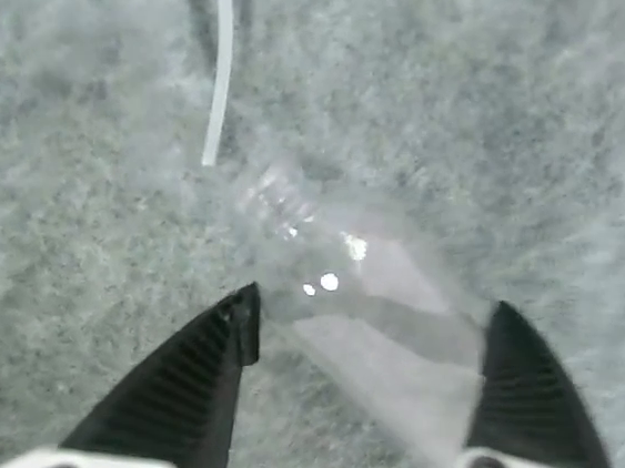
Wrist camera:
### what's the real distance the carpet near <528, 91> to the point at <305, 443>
Roughly 13.6 cm.

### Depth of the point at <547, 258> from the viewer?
About 16.8 cm.

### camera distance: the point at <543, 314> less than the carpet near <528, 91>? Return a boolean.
False

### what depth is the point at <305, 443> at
I'd estimate 17.7 cm.

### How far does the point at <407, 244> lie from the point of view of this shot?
Approximately 15.3 cm.

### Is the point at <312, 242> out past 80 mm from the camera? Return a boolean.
True

